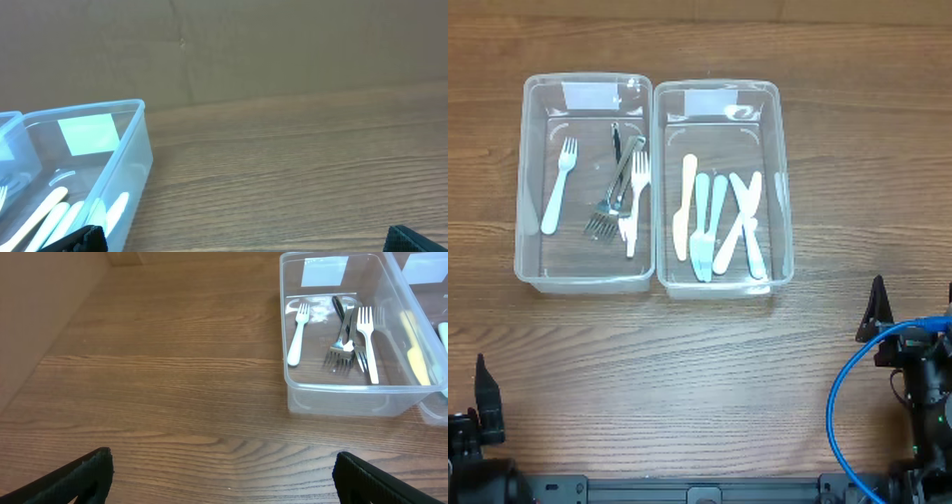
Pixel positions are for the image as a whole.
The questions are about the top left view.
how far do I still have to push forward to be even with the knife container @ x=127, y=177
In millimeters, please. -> around 216 mm
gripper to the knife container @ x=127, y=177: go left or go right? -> left
